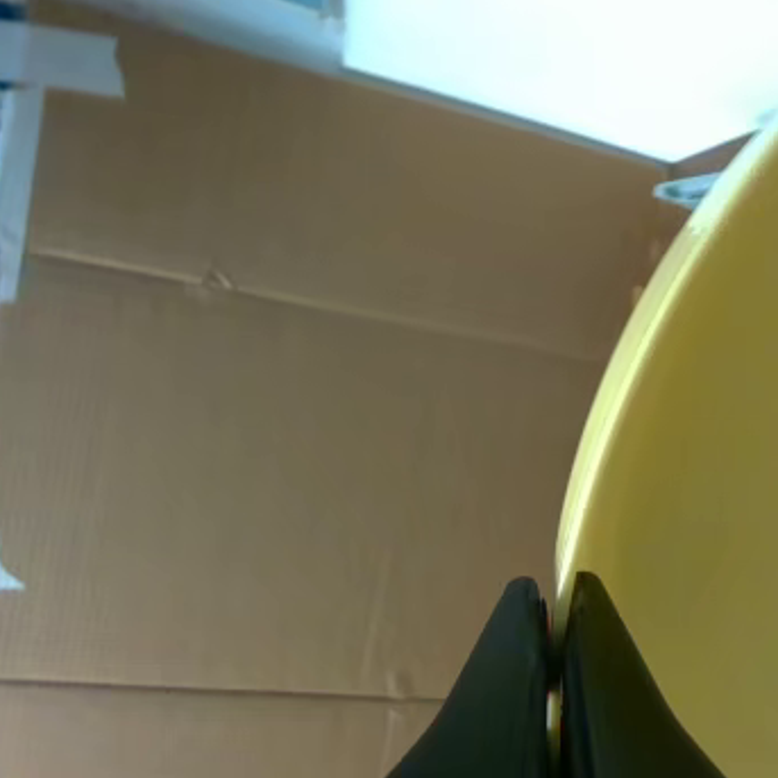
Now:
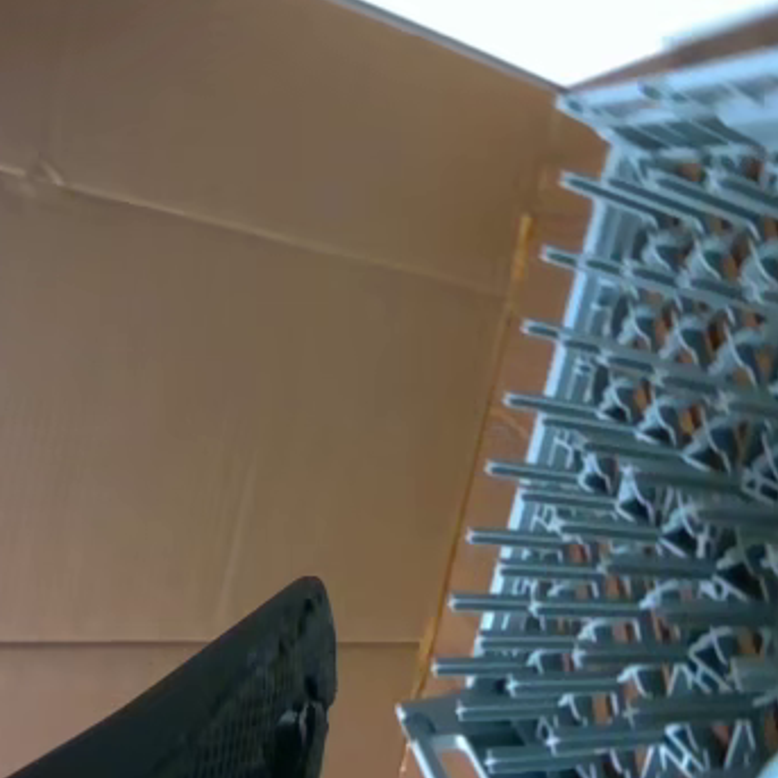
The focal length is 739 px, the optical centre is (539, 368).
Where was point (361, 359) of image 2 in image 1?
[486, 431]
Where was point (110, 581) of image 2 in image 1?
[267, 636]
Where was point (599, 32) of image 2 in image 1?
[700, 117]
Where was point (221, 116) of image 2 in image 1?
[359, 219]
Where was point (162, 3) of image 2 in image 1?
[310, 127]
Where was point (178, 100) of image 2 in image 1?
[323, 209]
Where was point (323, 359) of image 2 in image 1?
[451, 432]
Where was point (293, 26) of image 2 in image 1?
[420, 134]
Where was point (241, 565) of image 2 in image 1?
[380, 624]
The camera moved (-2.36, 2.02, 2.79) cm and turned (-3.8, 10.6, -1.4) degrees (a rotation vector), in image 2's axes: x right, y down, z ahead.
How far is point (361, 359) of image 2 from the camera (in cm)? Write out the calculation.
Match in image 1: (486, 431)
Lens distortion: small
With the camera's turn undone = (486, 431) rotated by (3.8, -10.6, 1.4) degrees = (345, 380)
Disparity in y = 380 - 359 = 21 px
Pixels from centre = 380 - 368 = 12 px
Depth = (focal length * move down - pixels from centre * move ahead) / disparity = (739 * 2.02 - 12 * 2.79) / 21 = (1492.78 - 33.48) / 21 = 1459.3 / 21 = 69.5 cm
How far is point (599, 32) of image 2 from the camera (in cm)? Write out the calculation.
Match in image 1: (700, 117)
Lens distortion: small
With the camera's turn undone = (700, 117) rotated by (3.8, -10.6, 1.4) degrees = (570, 70)
Disparity in y = 70 - 32 = 38 px
Pixels from centre = 70 - 368 = -298 px
Depth = (focal length * move down - pixels from centre * move ahead) / disparity = (739 * 2.02 - (-298) * 2.79) / 38 = (1492.78 - (-831.42)) / 38 = 2324.2 / 38 = 61.2 cm
